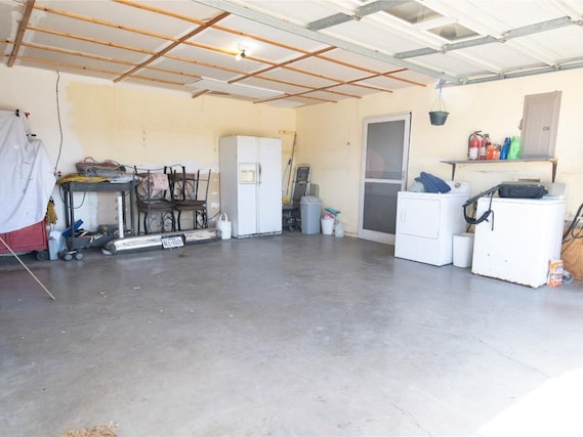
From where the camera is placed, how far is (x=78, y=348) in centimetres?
262

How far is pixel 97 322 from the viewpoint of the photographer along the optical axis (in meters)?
3.05

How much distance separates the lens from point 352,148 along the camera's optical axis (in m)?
6.93

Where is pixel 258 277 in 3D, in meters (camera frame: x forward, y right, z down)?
(4.34, -0.38, 0.69)

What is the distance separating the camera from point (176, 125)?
22.2 feet

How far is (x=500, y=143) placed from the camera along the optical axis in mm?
4888

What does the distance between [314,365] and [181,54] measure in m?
3.91

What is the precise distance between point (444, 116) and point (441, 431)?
4512 mm

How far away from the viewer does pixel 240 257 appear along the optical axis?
5.35 m

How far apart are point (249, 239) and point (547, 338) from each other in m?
4.80

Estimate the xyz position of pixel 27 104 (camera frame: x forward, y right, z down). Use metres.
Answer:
(5.39, -3.76, -1.62)

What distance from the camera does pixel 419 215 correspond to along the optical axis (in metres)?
5.04

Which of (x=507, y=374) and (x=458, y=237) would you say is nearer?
(x=507, y=374)

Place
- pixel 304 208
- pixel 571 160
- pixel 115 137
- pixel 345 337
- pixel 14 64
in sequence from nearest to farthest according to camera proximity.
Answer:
1. pixel 345 337
2. pixel 571 160
3. pixel 14 64
4. pixel 115 137
5. pixel 304 208

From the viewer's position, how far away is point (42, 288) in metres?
3.91

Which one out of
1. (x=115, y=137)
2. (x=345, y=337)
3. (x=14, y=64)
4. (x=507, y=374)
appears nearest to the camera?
(x=507, y=374)

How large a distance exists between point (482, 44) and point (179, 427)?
421cm

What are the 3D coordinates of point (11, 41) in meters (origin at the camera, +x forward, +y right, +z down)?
(4.20, -3.10, -1.96)

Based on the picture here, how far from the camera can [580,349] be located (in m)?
2.61

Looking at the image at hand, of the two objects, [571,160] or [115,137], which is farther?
[115,137]

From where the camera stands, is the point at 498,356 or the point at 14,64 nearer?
the point at 498,356

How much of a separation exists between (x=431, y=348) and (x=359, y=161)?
4655 mm

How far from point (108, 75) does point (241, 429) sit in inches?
219
